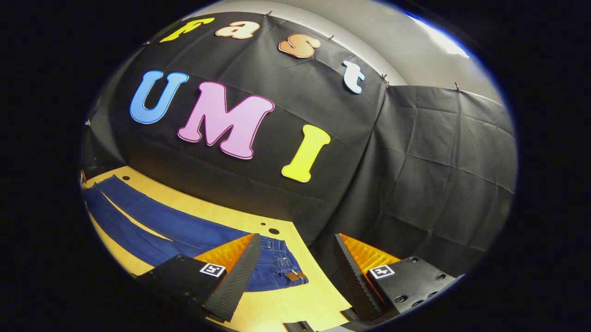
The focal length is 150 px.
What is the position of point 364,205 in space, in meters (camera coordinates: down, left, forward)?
(0.251, -0.417, 0.822)

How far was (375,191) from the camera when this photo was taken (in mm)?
791

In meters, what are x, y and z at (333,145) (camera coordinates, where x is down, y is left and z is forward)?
(-0.149, -0.198, 0.760)

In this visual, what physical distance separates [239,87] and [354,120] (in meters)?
0.635

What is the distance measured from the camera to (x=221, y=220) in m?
0.562

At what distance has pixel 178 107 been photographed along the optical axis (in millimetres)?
427

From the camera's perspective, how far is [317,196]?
32.77 inches

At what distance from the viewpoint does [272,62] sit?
0.504 m

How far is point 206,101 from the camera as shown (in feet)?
1.516

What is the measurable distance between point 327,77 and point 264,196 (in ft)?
2.546

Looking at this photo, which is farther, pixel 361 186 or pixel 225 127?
pixel 361 186

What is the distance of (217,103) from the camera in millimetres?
485

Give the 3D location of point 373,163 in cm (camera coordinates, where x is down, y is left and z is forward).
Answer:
(-4.0, -48.0, 83.0)

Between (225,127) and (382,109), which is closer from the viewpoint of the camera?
(225,127)

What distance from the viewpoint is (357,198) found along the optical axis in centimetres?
86.4

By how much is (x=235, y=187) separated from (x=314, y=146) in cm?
44.5

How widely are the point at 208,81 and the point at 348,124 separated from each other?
75.1cm

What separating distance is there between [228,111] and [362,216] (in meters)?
0.953

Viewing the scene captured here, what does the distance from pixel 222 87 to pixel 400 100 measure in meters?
1.056

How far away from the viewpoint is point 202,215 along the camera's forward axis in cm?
52.4

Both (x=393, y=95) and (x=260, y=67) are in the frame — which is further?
(x=393, y=95)
